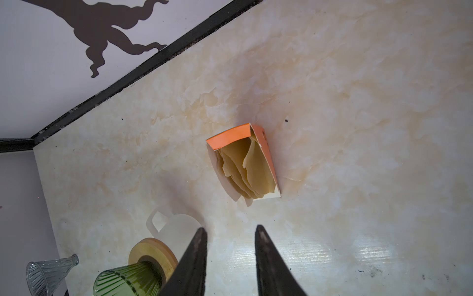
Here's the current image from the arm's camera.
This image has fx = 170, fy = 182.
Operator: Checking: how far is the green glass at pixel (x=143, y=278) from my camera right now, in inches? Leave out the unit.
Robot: 8.4
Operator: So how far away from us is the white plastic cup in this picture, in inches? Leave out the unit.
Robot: 13.8
